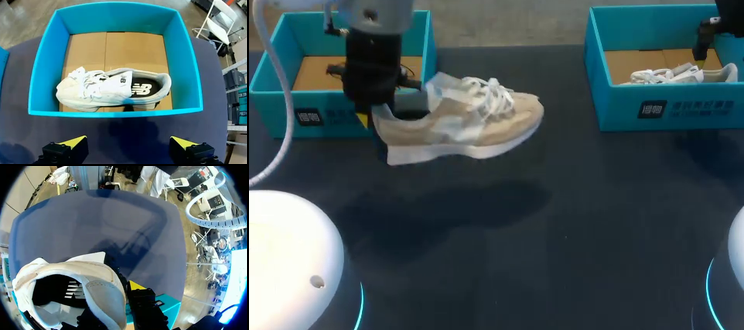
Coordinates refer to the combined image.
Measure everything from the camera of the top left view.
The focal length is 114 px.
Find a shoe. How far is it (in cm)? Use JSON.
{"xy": [111, 90], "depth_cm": 21.7}
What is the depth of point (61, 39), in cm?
28.8
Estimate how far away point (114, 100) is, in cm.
22.8
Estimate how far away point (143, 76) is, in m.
0.28
